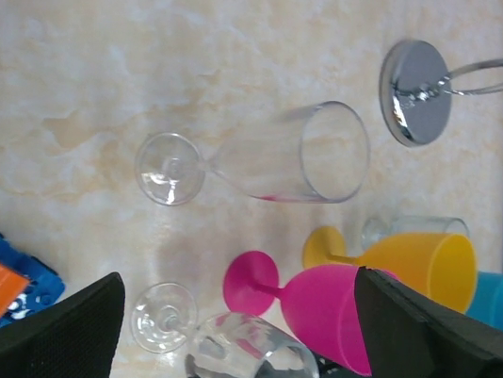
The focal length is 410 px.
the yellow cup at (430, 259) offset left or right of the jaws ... right: 16.1 cm
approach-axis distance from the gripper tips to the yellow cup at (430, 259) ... 12.4 cm
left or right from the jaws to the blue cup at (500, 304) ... right
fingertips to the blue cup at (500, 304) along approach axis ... 15.3 cm
